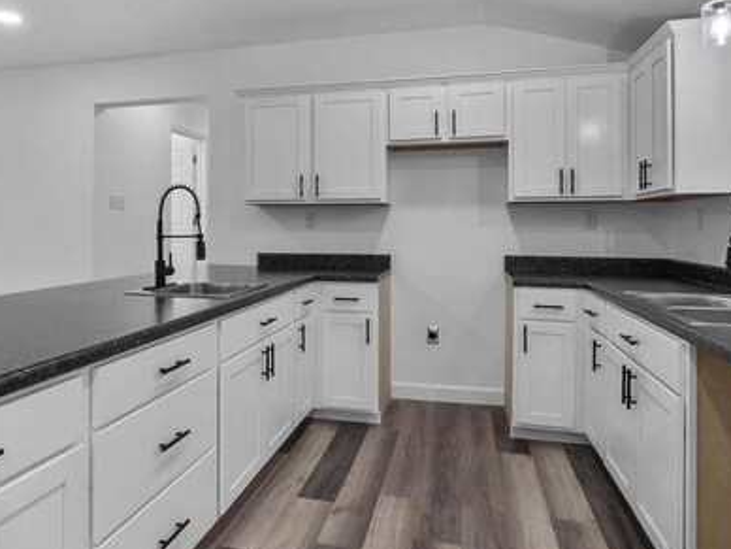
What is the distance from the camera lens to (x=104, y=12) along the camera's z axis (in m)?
3.32

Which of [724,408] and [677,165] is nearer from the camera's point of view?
[724,408]

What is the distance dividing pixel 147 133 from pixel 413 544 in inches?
169

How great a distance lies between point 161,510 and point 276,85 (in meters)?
2.98

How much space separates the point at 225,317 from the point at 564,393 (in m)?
2.00

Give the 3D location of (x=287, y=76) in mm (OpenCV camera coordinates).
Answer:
(-589, -1484, 3856)

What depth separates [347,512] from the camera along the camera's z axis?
2373 mm

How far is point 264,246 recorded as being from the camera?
3.99 meters

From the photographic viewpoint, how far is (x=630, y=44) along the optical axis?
3.44 meters

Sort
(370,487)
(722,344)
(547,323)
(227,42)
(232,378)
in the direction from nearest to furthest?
(722,344)
(232,378)
(370,487)
(547,323)
(227,42)

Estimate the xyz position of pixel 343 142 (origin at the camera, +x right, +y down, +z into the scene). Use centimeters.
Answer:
(-15, -87, 345)

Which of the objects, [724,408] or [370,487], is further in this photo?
[370,487]

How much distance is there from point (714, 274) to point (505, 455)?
56.5 inches

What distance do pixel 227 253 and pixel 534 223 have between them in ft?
7.36

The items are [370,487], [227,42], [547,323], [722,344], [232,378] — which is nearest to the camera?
[722,344]

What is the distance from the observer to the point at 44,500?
1191mm

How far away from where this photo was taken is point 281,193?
3582 mm

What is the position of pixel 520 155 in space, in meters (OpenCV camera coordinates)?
(0.95, -0.74, 3.31)

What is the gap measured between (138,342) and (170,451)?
43 centimetres

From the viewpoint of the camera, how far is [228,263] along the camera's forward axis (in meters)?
4.06

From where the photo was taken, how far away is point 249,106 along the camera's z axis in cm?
356

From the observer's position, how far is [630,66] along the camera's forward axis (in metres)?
3.15

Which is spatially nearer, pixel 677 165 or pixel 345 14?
pixel 677 165
